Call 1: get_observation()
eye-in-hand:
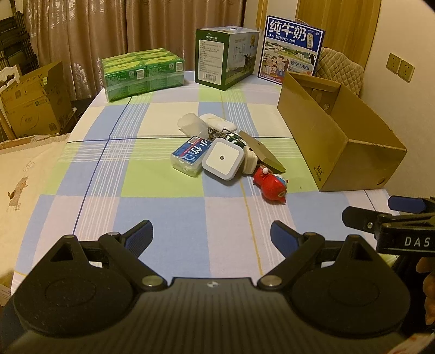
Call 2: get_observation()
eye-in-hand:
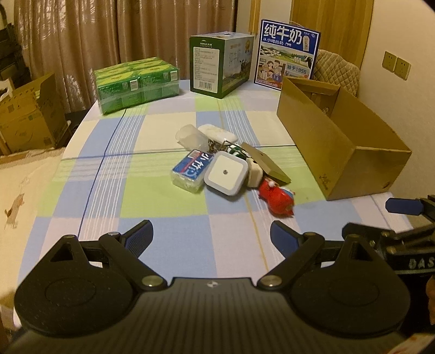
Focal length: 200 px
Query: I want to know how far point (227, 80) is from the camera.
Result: Somewhere near 0.624 metres.
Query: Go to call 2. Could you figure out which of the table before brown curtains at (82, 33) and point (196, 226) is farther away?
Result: That's the table before brown curtains at (82, 33).
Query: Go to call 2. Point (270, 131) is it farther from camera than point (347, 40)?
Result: Nope.
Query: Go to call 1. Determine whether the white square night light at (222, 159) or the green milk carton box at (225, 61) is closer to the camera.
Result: It's the white square night light.
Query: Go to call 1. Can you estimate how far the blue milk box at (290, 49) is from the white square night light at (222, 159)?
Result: They're about 0.583 metres apart.
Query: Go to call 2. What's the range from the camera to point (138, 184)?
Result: Close to 0.364 metres.
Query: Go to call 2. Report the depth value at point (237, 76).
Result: Depth: 0.679 metres.
